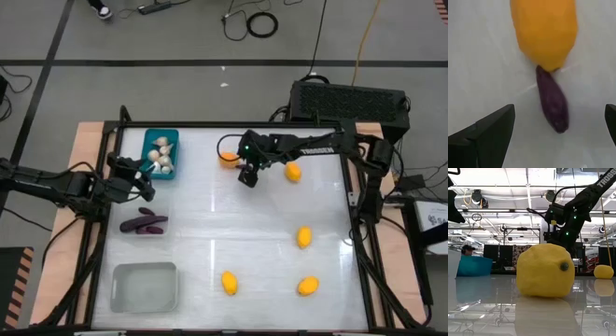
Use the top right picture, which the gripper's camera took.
- Checking alignment with the orange-yellow lemon at (545, 32): does the arm go left or right? Answer in a sentence.
- It's left for the orange-yellow lemon at (545, 32).
- What lateral correction lines the TCP up with the small purple eggplant at (553, 100)? Answer in a sentence.
- That's 0.005 m to the left.
- What's the approach distance from the fingertips to the small purple eggplant at (553, 100)? Tell me briefly.
- 0.014 m from the fingertips.
